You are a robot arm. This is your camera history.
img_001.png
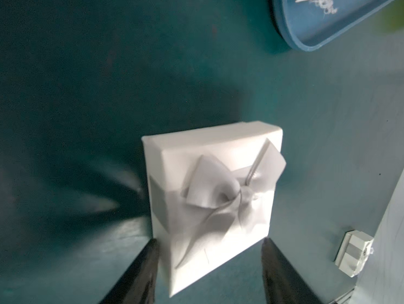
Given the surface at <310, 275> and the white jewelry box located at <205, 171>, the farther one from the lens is the surface at <310, 275>.
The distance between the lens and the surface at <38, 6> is 6.7 cm.
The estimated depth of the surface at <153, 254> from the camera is 9.0 cm.
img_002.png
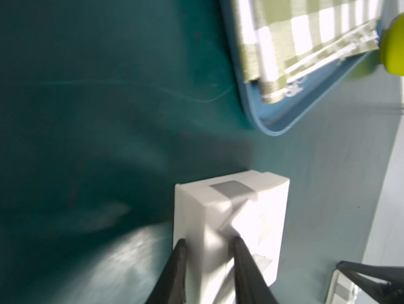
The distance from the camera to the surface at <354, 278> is 23.1 cm.
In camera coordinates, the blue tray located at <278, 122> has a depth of 14.6 cm.
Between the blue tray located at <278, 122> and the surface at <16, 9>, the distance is 15.1 cm.
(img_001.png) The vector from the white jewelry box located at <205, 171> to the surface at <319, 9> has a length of 15.3 cm.
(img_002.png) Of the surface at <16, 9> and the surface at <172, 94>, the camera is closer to the surface at <16, 9>.
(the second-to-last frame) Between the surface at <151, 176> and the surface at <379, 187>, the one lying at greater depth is the surface at <379, 187>.
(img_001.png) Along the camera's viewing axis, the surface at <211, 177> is 8.9 cm out.
